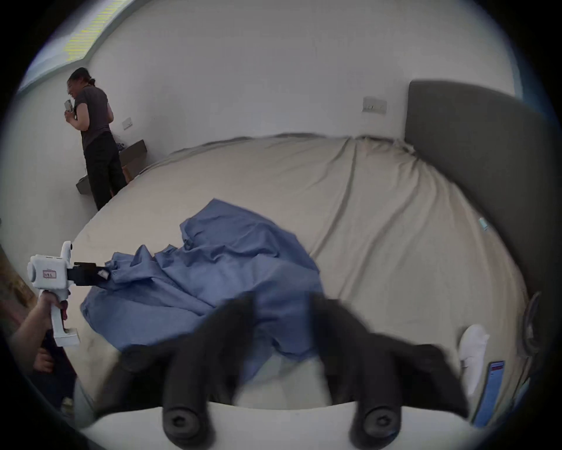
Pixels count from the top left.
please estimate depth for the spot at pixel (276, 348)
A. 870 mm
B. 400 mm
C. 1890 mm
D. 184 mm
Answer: D.
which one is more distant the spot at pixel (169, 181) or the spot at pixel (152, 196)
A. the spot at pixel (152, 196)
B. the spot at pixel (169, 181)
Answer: B.
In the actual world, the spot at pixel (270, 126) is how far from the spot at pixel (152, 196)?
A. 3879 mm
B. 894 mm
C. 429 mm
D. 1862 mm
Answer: B.
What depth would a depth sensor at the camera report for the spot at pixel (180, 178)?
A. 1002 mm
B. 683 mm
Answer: B.
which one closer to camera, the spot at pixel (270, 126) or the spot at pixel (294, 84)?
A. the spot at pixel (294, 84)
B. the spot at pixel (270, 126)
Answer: A.
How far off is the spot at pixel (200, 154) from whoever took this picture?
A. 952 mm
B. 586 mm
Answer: A.
